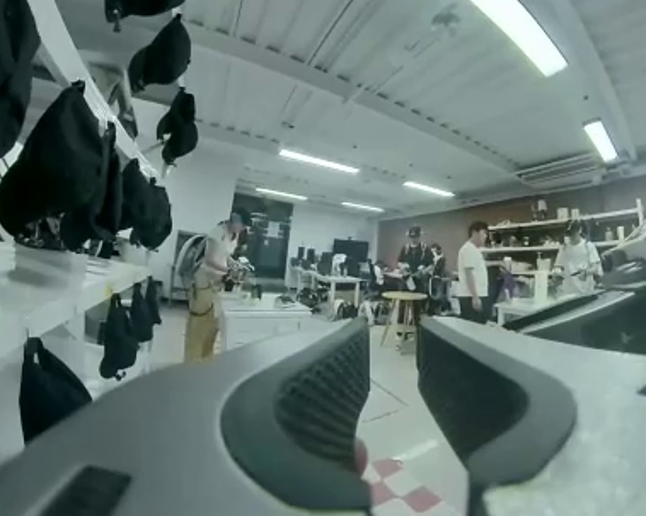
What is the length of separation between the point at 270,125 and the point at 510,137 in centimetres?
335.5

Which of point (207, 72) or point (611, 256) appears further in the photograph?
point (207, 72)

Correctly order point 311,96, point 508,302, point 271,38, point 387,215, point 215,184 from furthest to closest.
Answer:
point 387,215, point 215,184, point 311,96, point 508,302, point 271,38

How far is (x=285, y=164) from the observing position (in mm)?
4380

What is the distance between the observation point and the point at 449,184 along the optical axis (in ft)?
14.069

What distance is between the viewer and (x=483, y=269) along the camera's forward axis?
246.8cm

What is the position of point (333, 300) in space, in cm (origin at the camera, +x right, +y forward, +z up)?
(16.6, 460.8, -74.4)

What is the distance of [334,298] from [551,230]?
3911 mm

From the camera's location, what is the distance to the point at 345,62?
73.54 inches

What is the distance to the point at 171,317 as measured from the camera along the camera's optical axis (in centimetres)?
371.2

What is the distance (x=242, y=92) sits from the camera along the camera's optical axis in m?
2.613

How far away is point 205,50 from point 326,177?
3.161 metres

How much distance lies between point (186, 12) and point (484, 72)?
2.638 meters

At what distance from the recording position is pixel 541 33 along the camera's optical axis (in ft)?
2.407

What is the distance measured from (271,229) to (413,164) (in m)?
2.861

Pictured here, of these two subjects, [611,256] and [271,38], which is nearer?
[611,256]

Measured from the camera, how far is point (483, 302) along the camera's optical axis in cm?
253.2

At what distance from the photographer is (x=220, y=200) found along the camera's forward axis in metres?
4.496

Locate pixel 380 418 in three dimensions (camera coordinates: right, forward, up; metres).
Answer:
(0.364, 1.809, -1.197)

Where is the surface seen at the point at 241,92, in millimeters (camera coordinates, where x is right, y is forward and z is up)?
(-1044, 2620, 1831)

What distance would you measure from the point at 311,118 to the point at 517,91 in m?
2.462

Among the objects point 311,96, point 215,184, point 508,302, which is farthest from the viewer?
point 215,184

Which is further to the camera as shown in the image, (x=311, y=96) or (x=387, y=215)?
(x=387, y=215)
